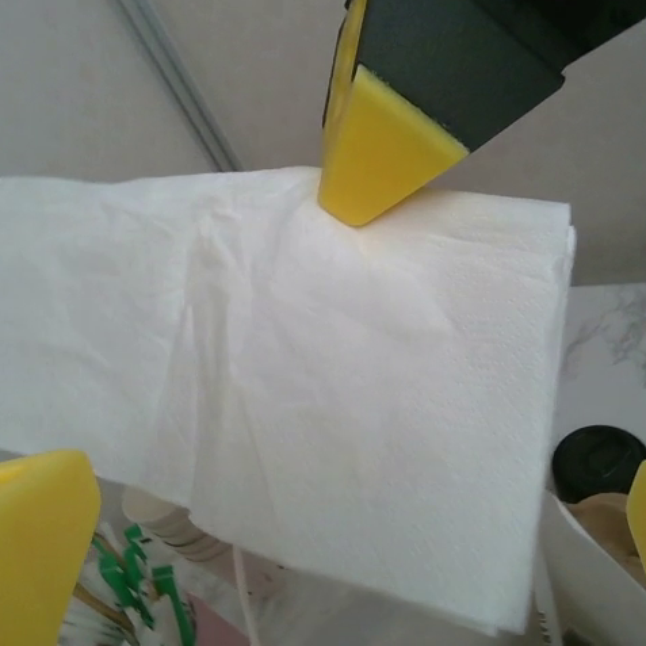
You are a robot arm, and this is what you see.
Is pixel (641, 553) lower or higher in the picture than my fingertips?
In the picture, pixel (641, 553) appears lower than the fingertips.

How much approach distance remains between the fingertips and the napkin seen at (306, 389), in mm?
I'd say 50 mm.

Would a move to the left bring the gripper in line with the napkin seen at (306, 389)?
yes

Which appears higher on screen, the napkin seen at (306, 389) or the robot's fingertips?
The napkin seen at (306, 389) is higher in the photo.

